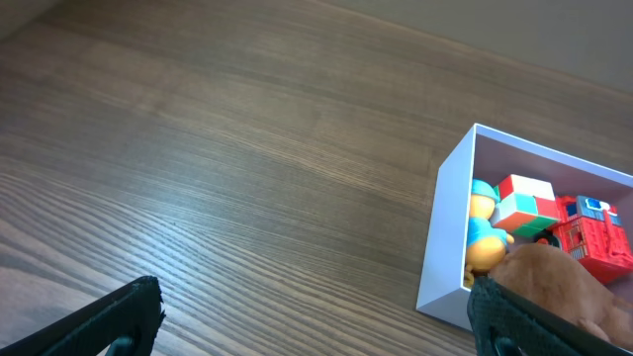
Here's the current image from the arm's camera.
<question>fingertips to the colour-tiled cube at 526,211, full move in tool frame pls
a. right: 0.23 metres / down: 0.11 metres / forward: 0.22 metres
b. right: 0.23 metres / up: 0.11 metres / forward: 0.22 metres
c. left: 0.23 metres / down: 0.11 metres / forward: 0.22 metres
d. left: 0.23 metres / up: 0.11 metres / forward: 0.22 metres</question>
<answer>a.</answer>
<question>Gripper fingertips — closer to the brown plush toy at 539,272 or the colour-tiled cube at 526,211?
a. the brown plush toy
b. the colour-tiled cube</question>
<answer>a.</answer>
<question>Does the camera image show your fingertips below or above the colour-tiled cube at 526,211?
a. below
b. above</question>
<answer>a.</answer>
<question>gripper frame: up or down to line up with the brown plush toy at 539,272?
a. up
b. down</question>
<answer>b.</answer>
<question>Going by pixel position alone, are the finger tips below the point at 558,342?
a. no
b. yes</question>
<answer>a.</answer>
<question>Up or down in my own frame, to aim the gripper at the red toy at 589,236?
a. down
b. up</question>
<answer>a.</answer>
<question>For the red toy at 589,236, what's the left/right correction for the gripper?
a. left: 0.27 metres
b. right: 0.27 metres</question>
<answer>b.</answer>
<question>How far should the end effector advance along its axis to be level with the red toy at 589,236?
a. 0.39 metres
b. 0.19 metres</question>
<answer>b.</answer>
